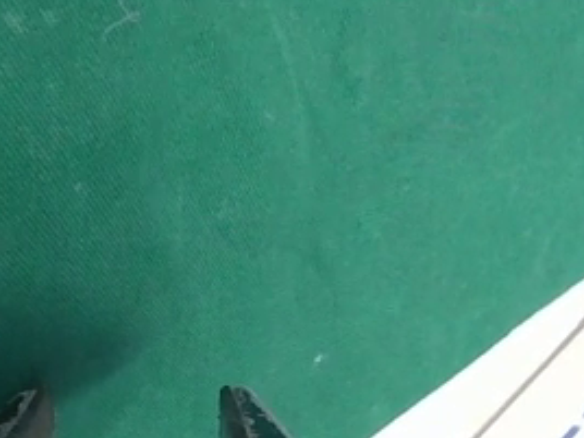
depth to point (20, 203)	12 cm
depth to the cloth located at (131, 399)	16 cm
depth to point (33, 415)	12 cm
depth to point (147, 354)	16 cm
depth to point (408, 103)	18 cm
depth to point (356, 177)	18 cm
